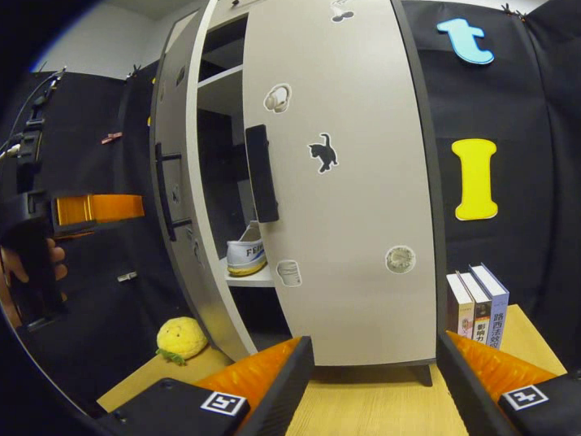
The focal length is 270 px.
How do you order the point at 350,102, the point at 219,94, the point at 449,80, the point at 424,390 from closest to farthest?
1. the point at 350,102
2. the point at 424,390
3. the point at 219,94
4. the point at 449,80

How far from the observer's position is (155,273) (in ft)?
2.491

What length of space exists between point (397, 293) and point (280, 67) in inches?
16.64

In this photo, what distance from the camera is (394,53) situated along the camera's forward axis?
0.278 m

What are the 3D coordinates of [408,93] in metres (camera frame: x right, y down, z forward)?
(0.145, -0.195, 0.285)

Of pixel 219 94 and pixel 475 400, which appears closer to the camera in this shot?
pixel 475 400

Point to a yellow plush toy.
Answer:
(181, 337)

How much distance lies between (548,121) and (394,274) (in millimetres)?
919

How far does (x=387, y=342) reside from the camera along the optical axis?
364 mm

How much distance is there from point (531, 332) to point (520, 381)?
691 millimetres

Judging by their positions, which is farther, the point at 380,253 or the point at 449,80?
the point at 449,80

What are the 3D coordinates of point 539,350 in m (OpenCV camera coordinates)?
(0.549, 0.374, 0.310)

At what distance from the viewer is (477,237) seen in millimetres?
687

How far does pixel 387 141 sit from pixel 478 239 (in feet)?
2.141

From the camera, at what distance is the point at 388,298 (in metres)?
0.347

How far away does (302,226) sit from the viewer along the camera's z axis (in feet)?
1.171

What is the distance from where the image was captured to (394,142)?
0.993ft

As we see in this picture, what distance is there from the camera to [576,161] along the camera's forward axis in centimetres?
41.9
